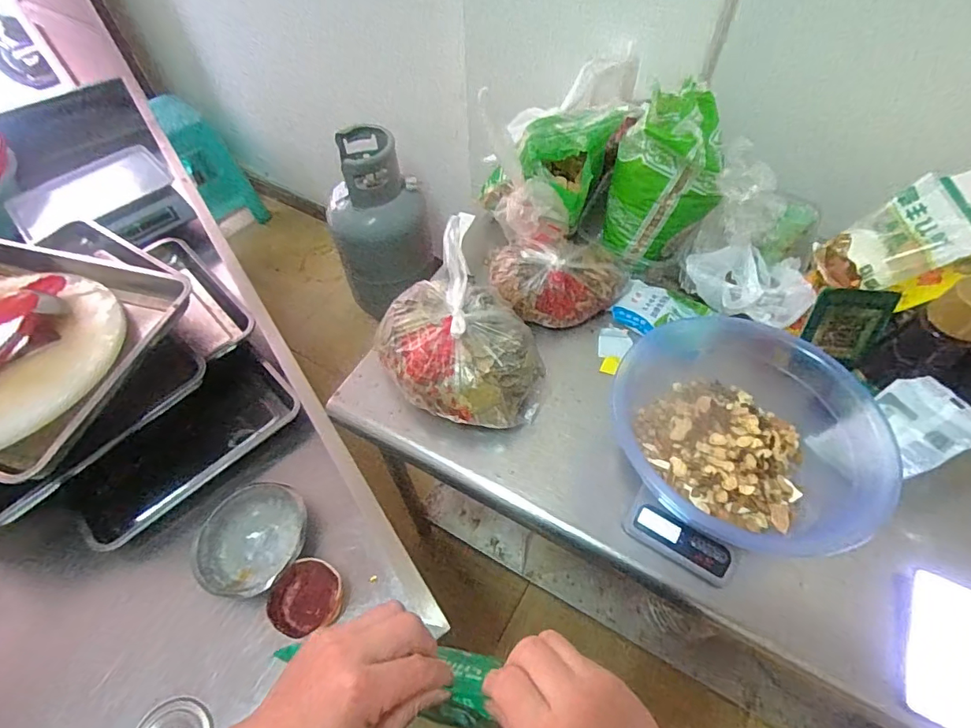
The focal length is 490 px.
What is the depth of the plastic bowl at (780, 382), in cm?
62.2
